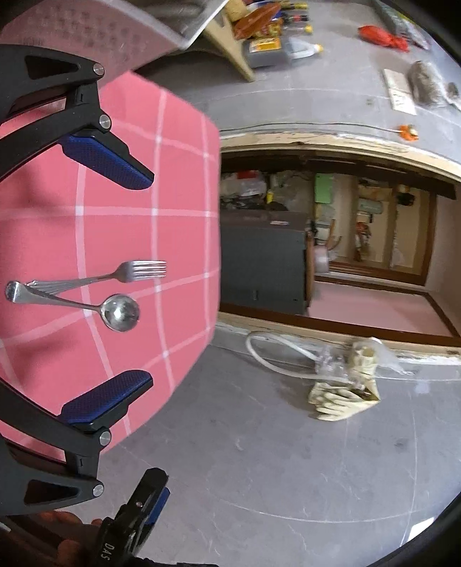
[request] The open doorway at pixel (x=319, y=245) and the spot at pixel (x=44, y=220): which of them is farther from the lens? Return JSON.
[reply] {"answer": "open doorway at pixel (x=319, y=245)"}
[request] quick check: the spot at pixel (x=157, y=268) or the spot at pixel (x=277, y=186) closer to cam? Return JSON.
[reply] {"answer": "spot at pixel (x=157, y=268)"}
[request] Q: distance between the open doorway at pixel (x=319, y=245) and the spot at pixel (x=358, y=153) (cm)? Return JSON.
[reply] {"answer_cm": 88.3}
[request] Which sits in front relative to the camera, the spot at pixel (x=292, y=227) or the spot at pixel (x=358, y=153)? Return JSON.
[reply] {"answer": "spot at pixel (x=358, y=153)"}
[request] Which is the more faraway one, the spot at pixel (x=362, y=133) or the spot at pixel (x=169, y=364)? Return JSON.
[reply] {"answer": "spot at pixel (x=362, y=133)"}
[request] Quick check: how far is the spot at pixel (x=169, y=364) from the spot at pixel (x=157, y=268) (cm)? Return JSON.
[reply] {"answer_cm": 15.5}
